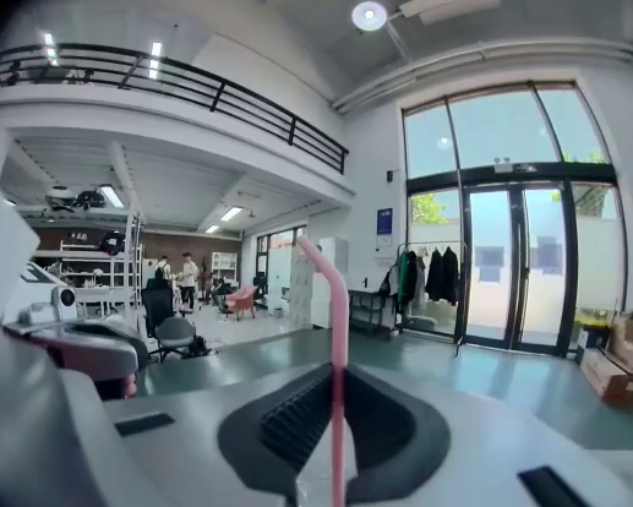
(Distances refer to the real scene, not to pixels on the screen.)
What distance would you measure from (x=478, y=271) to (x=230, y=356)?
354.0cm

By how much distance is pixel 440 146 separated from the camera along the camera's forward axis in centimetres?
257.9

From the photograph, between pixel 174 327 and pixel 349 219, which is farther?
pixel 349 219

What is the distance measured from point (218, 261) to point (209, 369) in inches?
220.10

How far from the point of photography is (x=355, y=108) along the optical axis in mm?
3639

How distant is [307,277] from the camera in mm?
3799

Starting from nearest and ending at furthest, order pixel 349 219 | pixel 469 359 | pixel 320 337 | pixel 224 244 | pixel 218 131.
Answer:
1. pixel 469 359
2. pixel 218 131
3. pixel 320 337
4. pixel 349 219
5. pixel 224 244

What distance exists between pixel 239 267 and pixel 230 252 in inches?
25.79

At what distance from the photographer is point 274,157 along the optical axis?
251.5 cm

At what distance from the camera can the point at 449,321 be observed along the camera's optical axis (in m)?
2.29

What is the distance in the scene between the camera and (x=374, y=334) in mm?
2713

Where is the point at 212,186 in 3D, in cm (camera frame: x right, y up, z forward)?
(-203.9, 131.8, 337.7)

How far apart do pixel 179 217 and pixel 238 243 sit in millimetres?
2359

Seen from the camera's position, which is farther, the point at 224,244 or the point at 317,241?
the point at 224,244

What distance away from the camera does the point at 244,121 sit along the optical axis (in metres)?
2.43

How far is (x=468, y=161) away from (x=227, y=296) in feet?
19.00

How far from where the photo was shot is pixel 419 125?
113.43 inches

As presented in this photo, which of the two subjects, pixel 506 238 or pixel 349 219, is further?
pixel 349 219

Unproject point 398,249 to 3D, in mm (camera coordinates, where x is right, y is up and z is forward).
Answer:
(1285, 84, 2723)

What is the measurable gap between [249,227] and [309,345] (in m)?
5.27

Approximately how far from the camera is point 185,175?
289.0 centimetres

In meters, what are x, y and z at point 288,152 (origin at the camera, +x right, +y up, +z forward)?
(-0.436, 1.487, 2.593)

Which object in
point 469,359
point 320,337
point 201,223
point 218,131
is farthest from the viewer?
point 201,223
